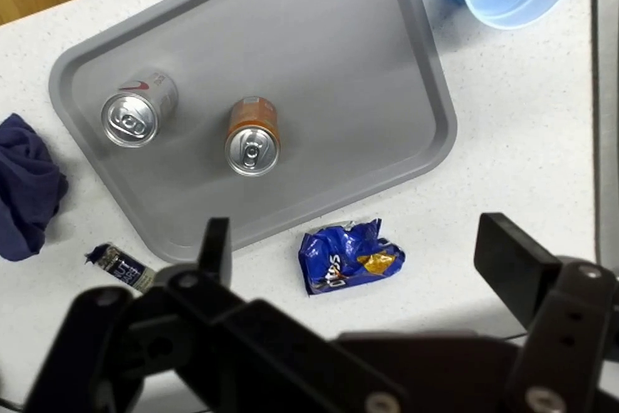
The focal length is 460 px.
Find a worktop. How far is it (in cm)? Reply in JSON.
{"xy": [514, 168], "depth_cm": 57.9}
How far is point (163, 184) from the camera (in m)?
0.578
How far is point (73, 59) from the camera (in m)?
0.497
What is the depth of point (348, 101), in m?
0.536
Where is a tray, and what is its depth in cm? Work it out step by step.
Location: (351, 56)
Opposite edges: (90, 165), (429, 28)
Apparent size = √((429 - 90)² + (165 - 28)²) = 366 px
True size ≈ 41.7 cm
Distance from the camera = focal length × true size / apparent size = 460 × 41.7 / 366 = 52.4 cm
